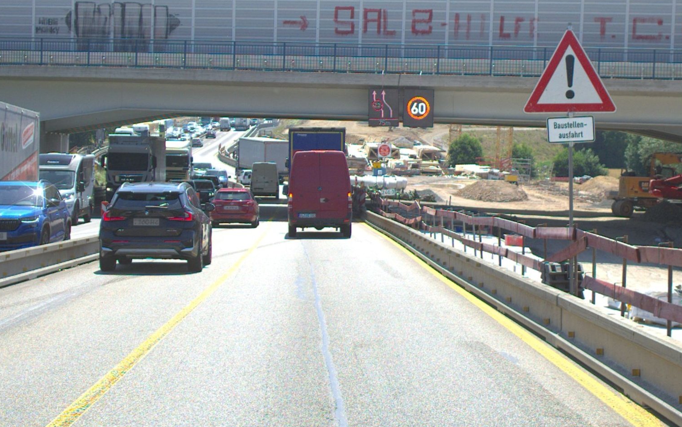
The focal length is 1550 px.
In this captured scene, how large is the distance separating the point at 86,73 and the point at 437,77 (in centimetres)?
1640

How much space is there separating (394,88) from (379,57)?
3.59 m

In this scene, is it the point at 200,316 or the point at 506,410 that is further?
the point at 200,316

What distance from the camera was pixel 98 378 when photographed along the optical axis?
40.6 feet

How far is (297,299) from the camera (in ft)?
69.6

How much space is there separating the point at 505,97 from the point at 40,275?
45929 millimetres

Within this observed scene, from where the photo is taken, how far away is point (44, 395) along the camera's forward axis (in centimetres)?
1129

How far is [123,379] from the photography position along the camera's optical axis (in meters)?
12.3

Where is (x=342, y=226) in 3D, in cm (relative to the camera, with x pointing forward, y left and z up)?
(4631, -4, -37)

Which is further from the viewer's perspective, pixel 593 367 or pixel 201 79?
pixel 201 79

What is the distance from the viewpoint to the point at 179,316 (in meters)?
18.3

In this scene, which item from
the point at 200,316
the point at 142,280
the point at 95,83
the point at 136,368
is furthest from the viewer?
the point at 95,83

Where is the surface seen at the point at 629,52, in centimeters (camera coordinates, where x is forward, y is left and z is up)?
(7896, -1468, 815)

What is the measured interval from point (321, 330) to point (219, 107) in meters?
55.5

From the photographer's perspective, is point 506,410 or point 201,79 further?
point 201,79

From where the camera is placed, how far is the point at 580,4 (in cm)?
7935

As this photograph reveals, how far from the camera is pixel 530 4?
3147 inches

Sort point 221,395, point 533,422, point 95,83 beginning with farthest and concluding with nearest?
point 95,83 > point 221,395 > point 533,422

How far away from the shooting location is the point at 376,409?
10751mm

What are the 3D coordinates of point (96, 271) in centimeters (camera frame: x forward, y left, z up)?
(2780, 439, -103)

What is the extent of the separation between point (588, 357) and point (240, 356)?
10.3 ft

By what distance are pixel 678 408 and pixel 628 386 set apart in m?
1.53

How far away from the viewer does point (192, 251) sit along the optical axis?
26699mm
